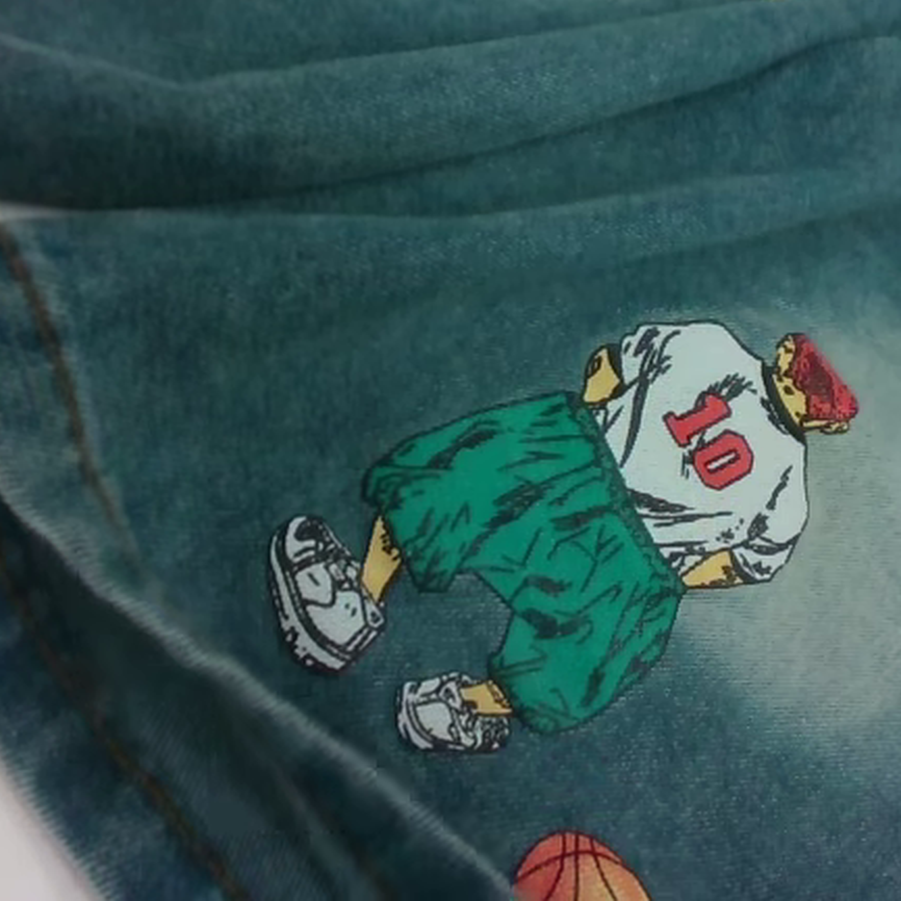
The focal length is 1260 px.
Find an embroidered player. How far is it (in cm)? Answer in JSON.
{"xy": [635, 494], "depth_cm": 25.2}
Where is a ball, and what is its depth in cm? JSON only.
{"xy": [567, 868], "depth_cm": 20.9}
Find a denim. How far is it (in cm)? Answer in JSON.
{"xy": [408, 152], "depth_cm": 23.4}
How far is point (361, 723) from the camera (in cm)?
19.8
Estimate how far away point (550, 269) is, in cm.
23.6
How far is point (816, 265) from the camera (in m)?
0.316
